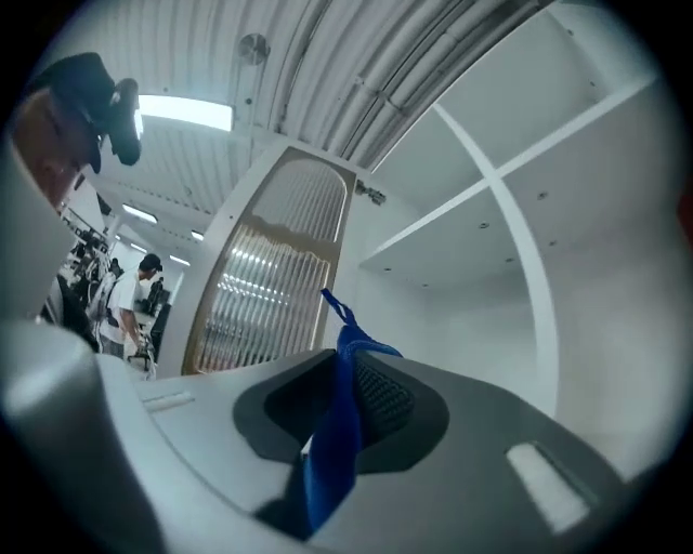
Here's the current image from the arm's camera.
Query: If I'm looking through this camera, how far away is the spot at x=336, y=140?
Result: around 87.4 centimeters
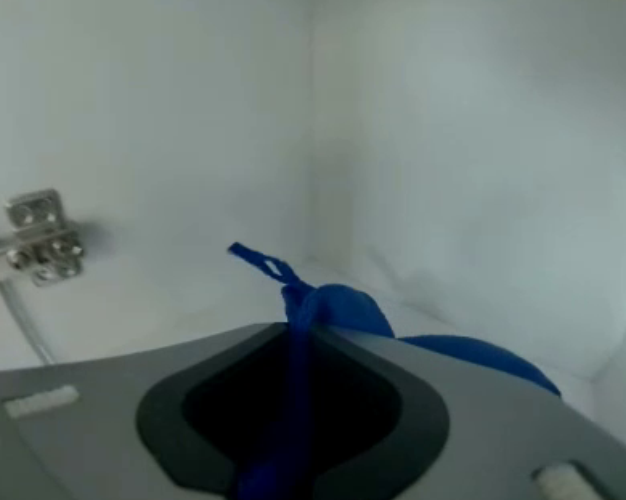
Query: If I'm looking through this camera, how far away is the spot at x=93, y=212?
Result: around 10.2 centimeters
